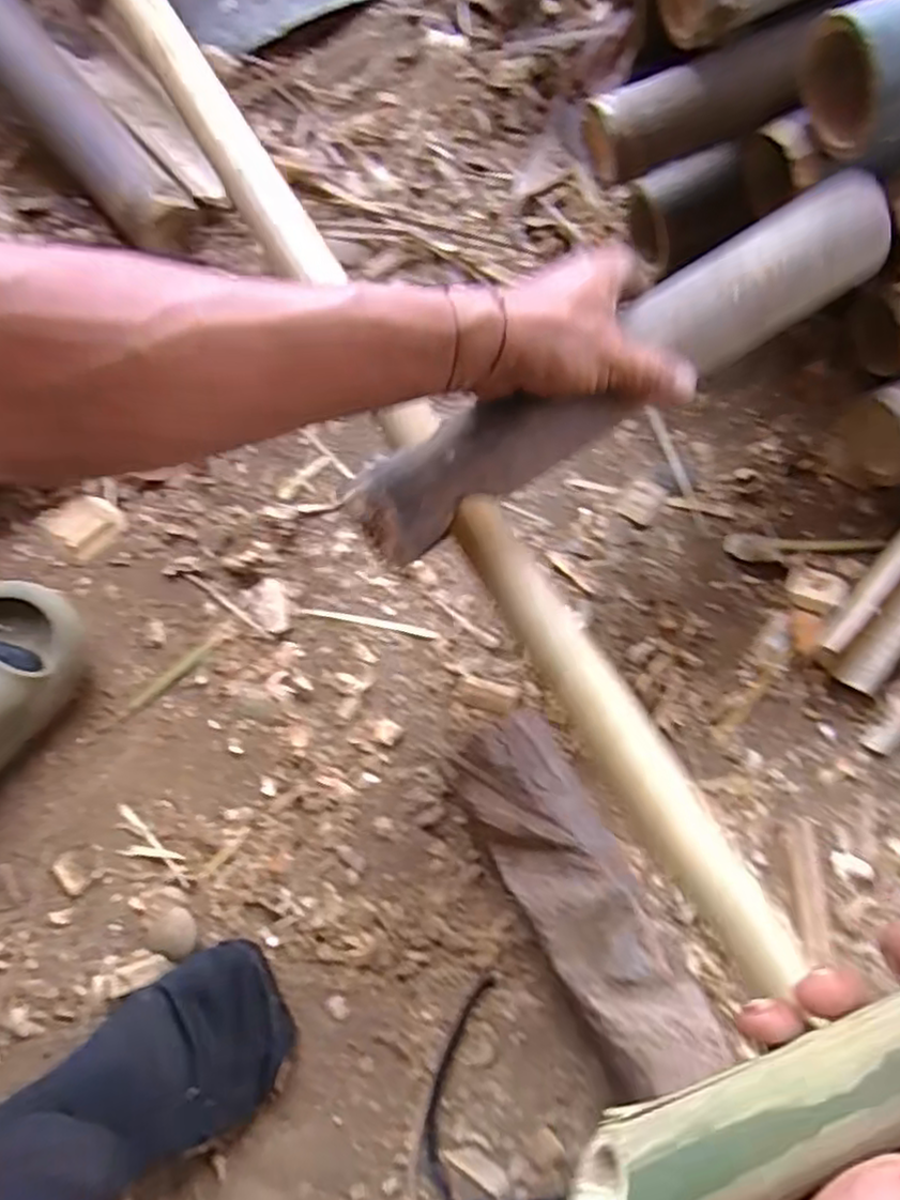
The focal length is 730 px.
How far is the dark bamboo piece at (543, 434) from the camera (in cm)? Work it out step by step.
Edges: (364, 528), (886, 205)
Actual size ≈ 34.2 cm
Size in pixels = √((886 − 364)² + (528 − 205)²) = 614 px
Distance = focal length × actual size / size in pixels = 730 × 34.2 / 614 = 40.7 cm
